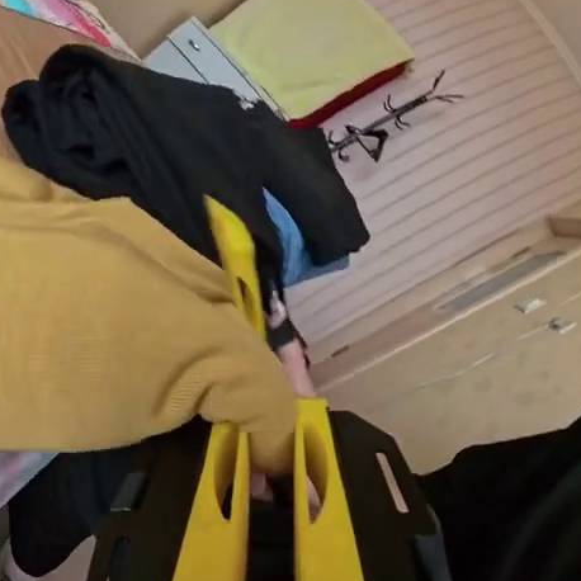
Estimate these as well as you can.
Question: What's the distance between the surface at (514, 194) and the surface at (288, 235)?
Answer: 256.0 centimetres

Question: So how far away from us is the surface at (541, 332) in this picture?
Answer: 110.7 centimetres

Question: So how far away from us is the surface at (288, 235) in this picture?
Answer: 56.9 centimetres

Question: Say how far the surface at (530, 387) is from the surface at (376, 113).
Answer: 207.7 centimetres

Question: What's the camera depth reading for the surface at (449, 209)?
Answer: 249.6 centimetres

Question: How far is the surface at (514, 194) from where the picture was taken?
Answer: 240.8 centimetres

Question: How far into the scene is the surface at (530, 387), counting from the camera?
Answer: 88.7 centimetres

Question: camera to the surface at (496, 383) distance pls
Answer: 100.2 centimetres

